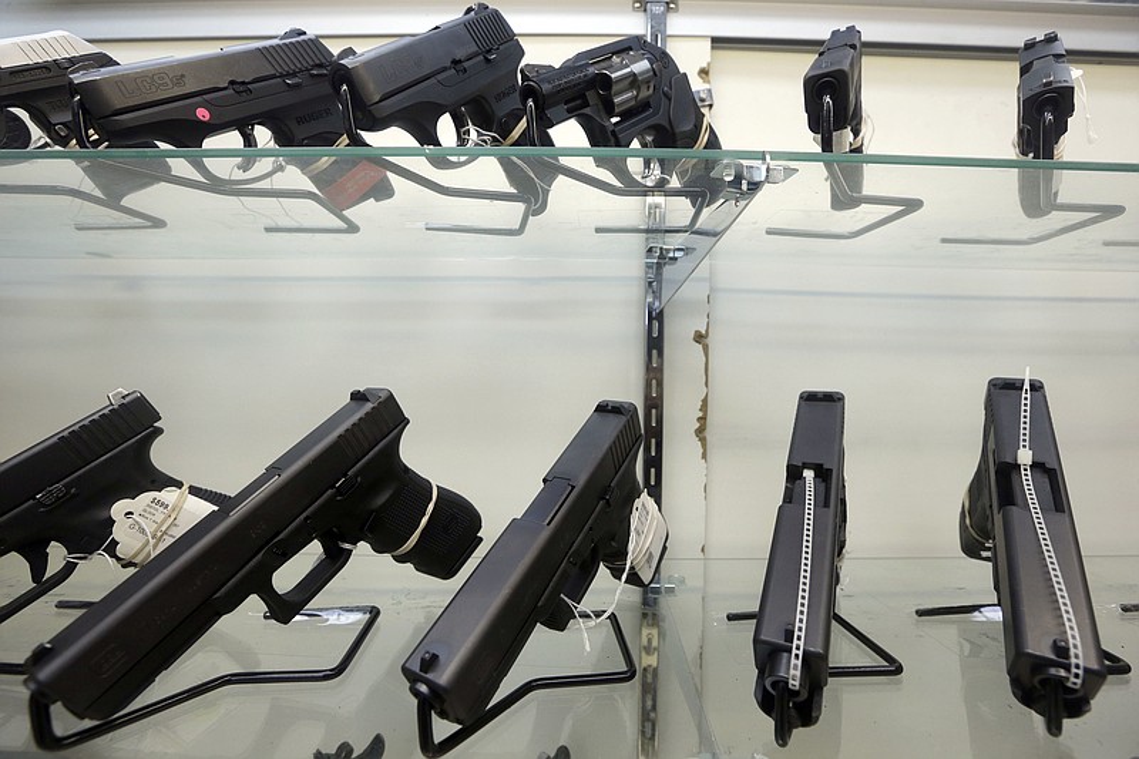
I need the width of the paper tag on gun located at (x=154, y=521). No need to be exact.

about 0.03 metres

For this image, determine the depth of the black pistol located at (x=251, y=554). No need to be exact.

about 0.31 metres

